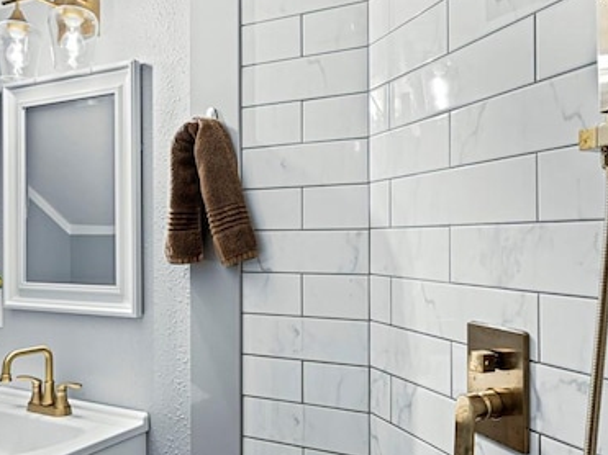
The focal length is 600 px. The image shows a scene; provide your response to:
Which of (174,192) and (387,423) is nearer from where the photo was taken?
(387,423)

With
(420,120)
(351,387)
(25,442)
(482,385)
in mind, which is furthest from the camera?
(25,442)

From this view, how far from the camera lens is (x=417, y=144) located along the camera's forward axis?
113 cm

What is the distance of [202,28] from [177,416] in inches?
41.3

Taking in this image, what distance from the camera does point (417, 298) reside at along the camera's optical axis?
113 cm

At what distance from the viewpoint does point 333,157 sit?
1.36 meters

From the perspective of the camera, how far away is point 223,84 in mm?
1521

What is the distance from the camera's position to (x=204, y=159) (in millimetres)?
1430

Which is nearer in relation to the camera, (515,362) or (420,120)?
(515,362)

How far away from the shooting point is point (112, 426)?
1.67 metres

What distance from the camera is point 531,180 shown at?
847mm

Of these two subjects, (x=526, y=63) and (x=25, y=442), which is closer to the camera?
(x=526, y=63)

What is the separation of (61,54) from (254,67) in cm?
65

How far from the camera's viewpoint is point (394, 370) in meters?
1.21

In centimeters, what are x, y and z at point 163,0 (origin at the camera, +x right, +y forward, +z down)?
(-40, 173, -65)

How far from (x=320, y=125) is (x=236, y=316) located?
510 millimetres

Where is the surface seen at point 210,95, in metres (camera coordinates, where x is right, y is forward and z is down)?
(-0.24, 1.54, -0.34)

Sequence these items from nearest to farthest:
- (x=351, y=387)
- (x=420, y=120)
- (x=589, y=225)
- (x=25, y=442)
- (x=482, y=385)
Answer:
(x=589, y=225) < (x=482, y=385) < (x=420, y=120) < (x=351, y=387) < (x=25, y=442)

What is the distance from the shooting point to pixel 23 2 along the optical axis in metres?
2.00

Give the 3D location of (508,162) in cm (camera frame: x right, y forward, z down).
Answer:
(31, 89, -10)

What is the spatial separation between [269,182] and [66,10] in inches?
31.0

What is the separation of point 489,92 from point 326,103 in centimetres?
50

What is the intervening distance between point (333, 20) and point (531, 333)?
2.78ft
